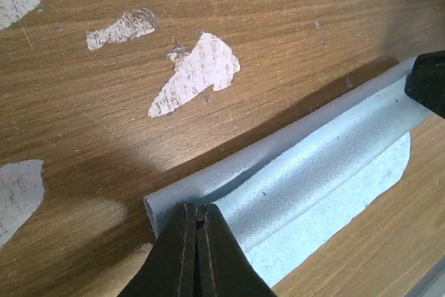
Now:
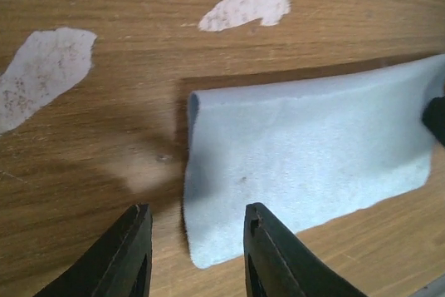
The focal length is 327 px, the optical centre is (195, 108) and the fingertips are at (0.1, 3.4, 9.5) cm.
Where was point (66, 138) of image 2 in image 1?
[36, 265]
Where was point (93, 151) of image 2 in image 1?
[67, 267]
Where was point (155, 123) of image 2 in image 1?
[126, 219]
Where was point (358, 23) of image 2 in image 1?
[314, 55]
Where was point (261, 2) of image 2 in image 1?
[209, 70]
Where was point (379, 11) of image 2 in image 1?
[334, 35]
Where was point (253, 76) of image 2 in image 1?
[217, 142]
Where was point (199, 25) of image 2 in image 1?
[149, 114]
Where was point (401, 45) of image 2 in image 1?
[363, 59]
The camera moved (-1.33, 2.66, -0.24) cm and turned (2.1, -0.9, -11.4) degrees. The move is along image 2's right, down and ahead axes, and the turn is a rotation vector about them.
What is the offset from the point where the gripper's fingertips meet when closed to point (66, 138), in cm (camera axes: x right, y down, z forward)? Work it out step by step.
Match in image 1: (36, 265)
Lens distortion: small
Corrected for the turn = (36, 265) rotated by (-2.1, 0.9, 11.4) degrees = (10, 244)
Disparity in y = 244 - 138 = 106 px
Pixels from centre = 244 - 108 = 136 px
Depth = (focal length * move down - pixels from centre * move ahead) / disparity = (327 * 2.66 - 136 * (-0.24)) / 106 = (869.82 - (-32.64)) / 106 = 902.46 / 106 = 8.5 cm
Right of the camera = (x - centre x) * depth / focal length = (66 - 195) * 8.5 / 327 = -3.4 cm
Down from the camera = (y - centre y) * depth / focal length = (138 - 108) * 8.5 / 327 = 0.8 cm
From the fingertips = (right, down, depth) - fingertips = (-3.4, 0.8, 8.5) - (0.1, 3.4, 9.5) = (-3.5, -2.6, -1.0) cm
Would the fingertips close on that exact spot? no
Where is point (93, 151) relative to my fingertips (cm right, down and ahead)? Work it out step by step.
Match in image 1: (67, 267)
Lens distortion: small
Corrected for the turn = (67, 267) rotated by (-2.1, 0.9, 11.4) degrees = (40, 252)
Disparity in y = 252 - 151 = 101 px
Pixels from centre = 252 - 108 = 144 px
Depth = (focal length * move down - pixels from centre * move ahead) / disparity = (327 * 2.66 - 144 * (-0.24)) / 101 = (869.82 - (-34.56)) / 101 = 904.38 / 101 = 9.0 cm
Right of the camera = (x - centre x) * depth / focal length = (93 - 195) * 9.0 / 327 = -2.8 cm
Down from the camera = (y - centre y) * depth / focal length = (151 - 108) * 9.0 / 327 = 1.2 cm
From the fingertips = (right, down, depth) - fingertips = (-2.8, 1.2, 9.0) - (0.1, 3.4, 9.5) = (-2.9, -2.2, -0.5) cm
Would the fingertips close on that exact spot? no
